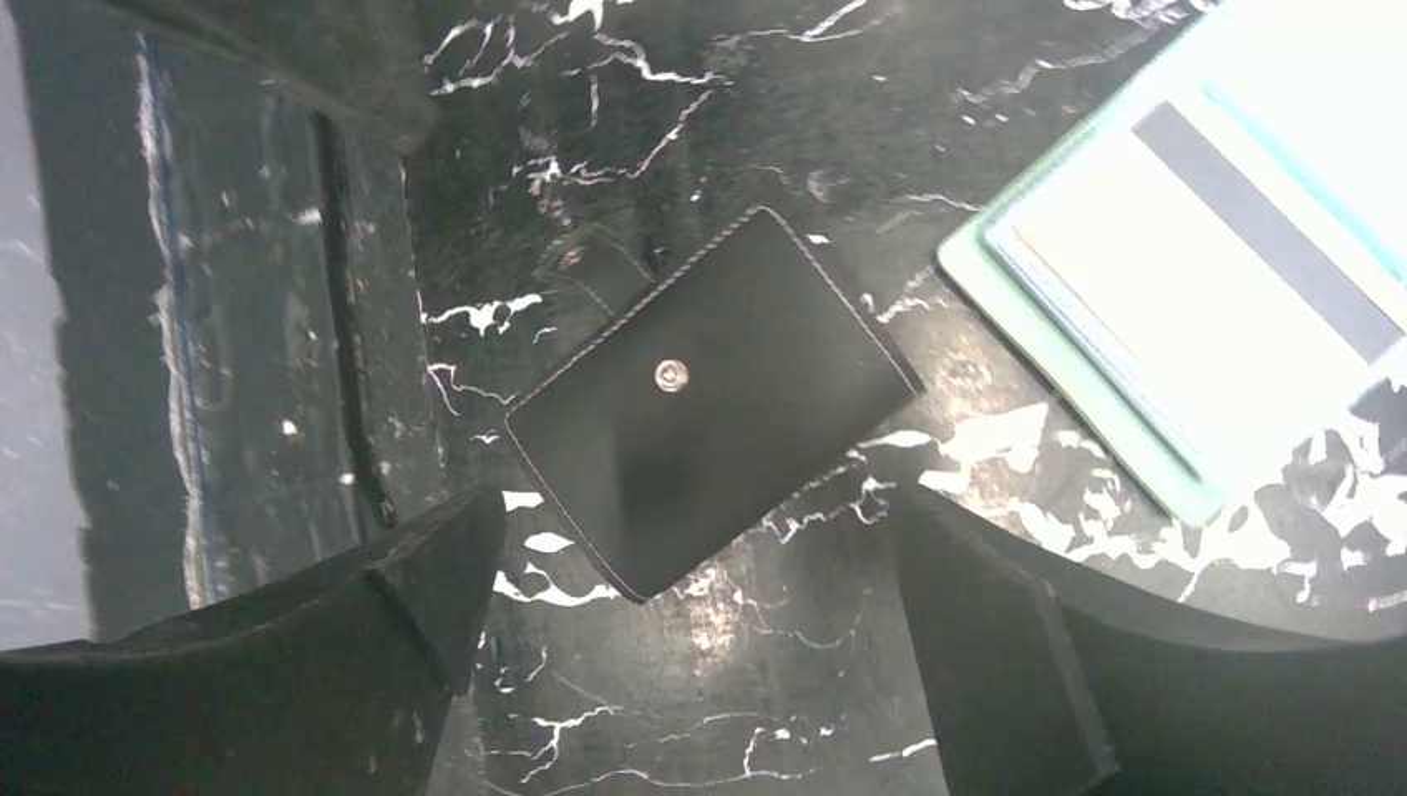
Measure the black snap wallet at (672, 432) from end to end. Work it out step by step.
Real span ≈ 9.9 cm
Endpoints: (569, 516), (844, 295)
Apparent span = √((844 - 569)² + (516 - 295)²) = 353 px
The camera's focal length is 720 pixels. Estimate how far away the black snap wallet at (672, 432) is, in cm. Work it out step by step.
Depth = focal length × real span / apparent span = 720 × 9.9 / 353 = 20.2 cm
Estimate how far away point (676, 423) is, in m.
0.20
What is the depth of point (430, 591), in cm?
10.8
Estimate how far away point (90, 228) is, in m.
0.27
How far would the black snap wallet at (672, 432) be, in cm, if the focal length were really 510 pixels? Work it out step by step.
Depth = focal length × real span / apparent span = 510 × 9.9 / 353 = 14.3 cm
